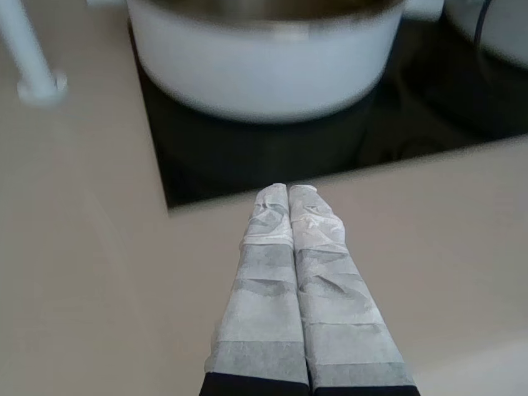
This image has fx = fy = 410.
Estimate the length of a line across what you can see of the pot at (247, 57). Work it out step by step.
True size ≈ 28.6 cm
Opposite edges: (139, 57), (387, 57)
Size in pixels = 387 − 139 = 248 px
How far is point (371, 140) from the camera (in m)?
0.461
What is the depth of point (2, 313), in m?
0.330
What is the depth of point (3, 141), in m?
0.435
